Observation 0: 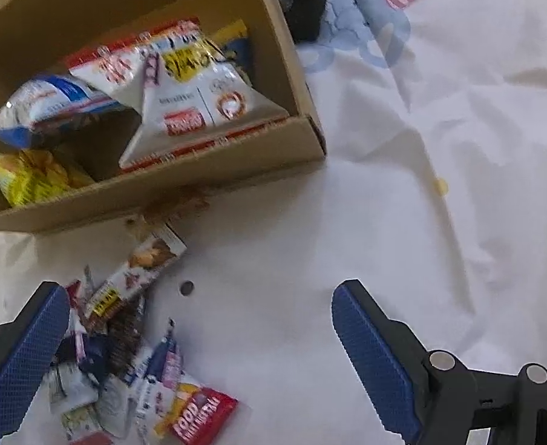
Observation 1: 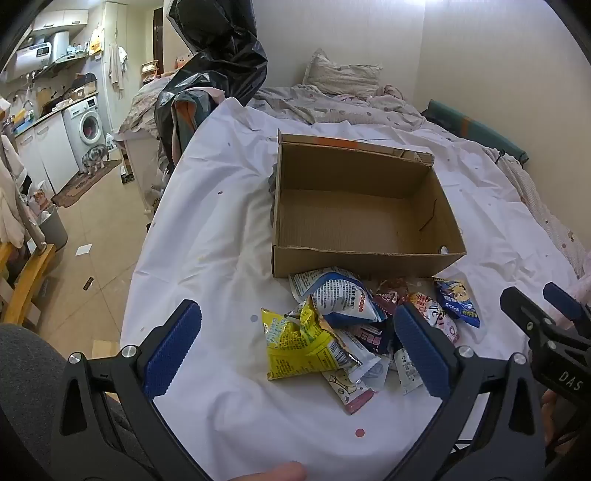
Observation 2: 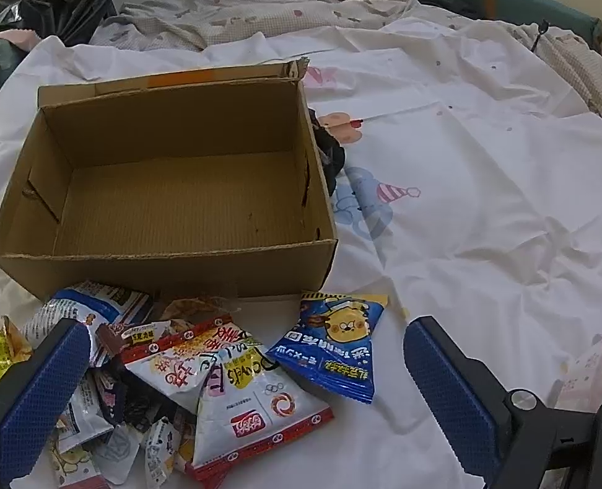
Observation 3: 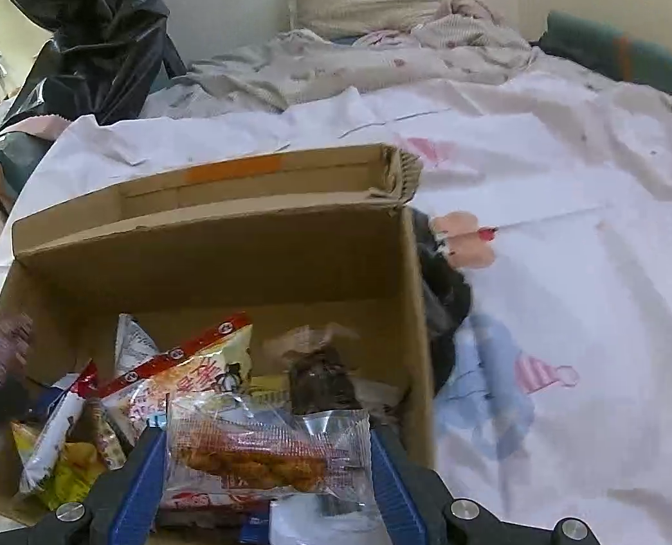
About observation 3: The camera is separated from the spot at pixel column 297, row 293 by 28.5 centimetres.
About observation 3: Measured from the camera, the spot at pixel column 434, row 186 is 47.1 centimetres away.
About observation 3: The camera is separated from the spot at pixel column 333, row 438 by 11.4 centimetres.
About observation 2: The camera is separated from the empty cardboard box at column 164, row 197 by 39.0 centimetres.
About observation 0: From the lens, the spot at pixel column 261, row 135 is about 15.9 centimetres away.
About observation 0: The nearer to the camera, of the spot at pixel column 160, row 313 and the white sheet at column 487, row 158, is the white sheet at column 487, row 158.
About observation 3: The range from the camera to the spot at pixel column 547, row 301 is 30.7 centimetres.
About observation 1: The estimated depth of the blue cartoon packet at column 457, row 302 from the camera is 25.9 centimetres.
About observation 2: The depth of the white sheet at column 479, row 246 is 36.1 centimetres.
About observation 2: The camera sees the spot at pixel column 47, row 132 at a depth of 33.0 centimetres.
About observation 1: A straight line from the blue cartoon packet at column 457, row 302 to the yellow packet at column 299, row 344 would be 24.1 centimetres long.
